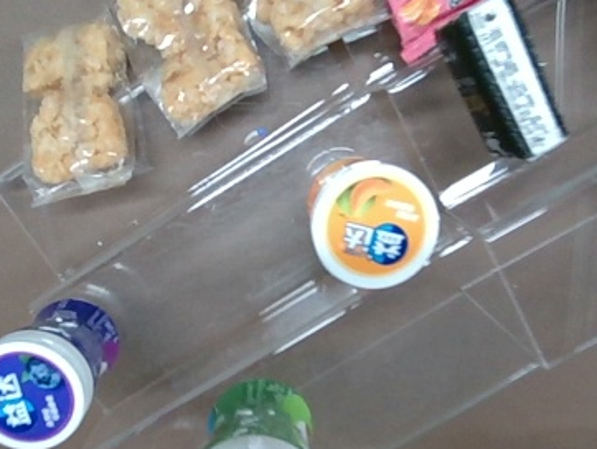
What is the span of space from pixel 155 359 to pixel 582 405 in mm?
322

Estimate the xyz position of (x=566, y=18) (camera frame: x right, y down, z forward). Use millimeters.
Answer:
(175, -133, 431)

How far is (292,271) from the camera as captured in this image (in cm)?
44.6

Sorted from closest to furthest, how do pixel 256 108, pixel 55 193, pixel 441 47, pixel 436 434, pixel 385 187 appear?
pixel 385 187 → pixel 441 47 → pixel 55 193 → pixel 256 108 → pixel 436 434

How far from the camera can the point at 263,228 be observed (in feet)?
1.452

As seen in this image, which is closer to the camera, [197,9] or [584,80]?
[197,9]

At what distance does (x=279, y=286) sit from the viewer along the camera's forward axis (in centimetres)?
44.8

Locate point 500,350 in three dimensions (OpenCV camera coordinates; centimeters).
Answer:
(14.6, 9.1, 45.5)

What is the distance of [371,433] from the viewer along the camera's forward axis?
0.463 meters

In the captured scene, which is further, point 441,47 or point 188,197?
point 188,197

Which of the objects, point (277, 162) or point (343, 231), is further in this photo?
point (277, 162)

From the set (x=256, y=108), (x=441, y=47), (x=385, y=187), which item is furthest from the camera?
(x=256, y=108)

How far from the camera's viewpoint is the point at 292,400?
295mm

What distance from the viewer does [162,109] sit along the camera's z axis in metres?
0.393

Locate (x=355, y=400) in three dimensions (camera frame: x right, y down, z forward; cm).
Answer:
(4.2, 13.0, 46.0)

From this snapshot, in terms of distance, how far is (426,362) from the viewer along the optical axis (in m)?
0.455

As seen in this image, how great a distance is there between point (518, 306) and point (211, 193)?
22.8 cm

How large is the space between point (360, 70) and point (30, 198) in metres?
0.242

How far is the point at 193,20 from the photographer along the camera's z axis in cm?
38.9

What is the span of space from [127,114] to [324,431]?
263 millimetres

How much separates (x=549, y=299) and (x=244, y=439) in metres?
0.298

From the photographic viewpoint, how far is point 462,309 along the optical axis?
0.452m

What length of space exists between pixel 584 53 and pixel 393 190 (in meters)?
0.239
